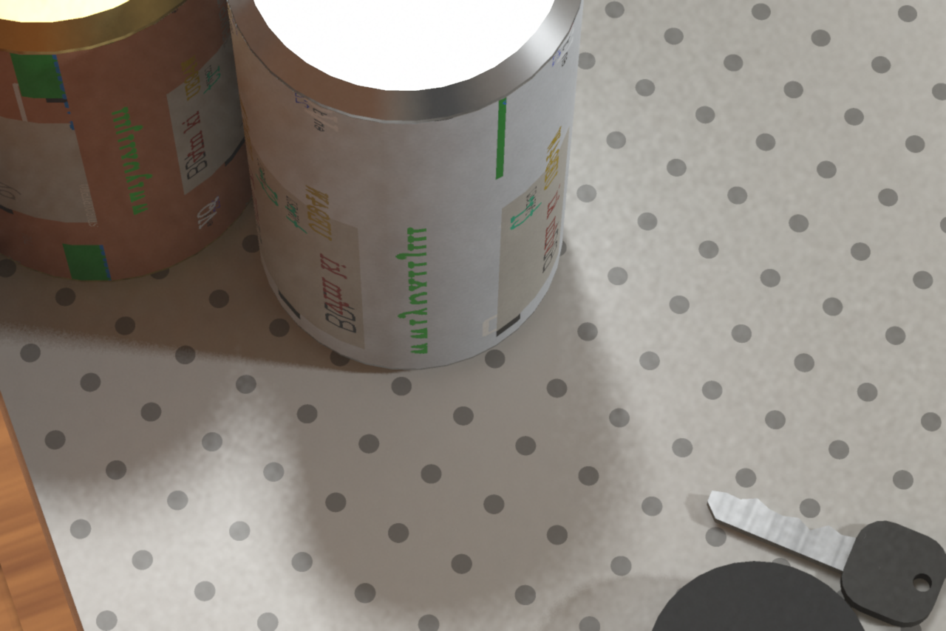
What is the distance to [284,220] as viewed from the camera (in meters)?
0.583

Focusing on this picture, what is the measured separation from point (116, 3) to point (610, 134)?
0.492 ft

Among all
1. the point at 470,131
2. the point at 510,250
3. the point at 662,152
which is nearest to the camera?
the point at 470,131

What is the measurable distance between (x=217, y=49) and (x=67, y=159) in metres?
0.038

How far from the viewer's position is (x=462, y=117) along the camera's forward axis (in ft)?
1.719

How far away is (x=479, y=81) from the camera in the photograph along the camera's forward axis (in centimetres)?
52.1

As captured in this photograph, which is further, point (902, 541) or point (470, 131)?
point (902, 541)

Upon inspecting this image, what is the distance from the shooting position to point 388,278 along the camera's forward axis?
58.3cm

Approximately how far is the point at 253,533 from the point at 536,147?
0.373 feet

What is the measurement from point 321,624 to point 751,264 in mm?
124

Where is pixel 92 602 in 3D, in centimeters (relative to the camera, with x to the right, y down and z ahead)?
(-7.9, 5.9, 60.8)

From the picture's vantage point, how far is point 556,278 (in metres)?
0.639

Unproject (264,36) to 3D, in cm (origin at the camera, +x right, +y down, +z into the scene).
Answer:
(-3.7, -5.0, 52.5)

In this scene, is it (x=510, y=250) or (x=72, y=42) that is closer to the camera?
(x=72, y=42)

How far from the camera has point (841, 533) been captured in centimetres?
61.6

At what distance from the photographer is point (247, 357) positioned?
63.1 centimetres

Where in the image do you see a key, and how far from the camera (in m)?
(859, 560), 0.610 m

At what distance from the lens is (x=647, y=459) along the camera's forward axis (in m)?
0.622
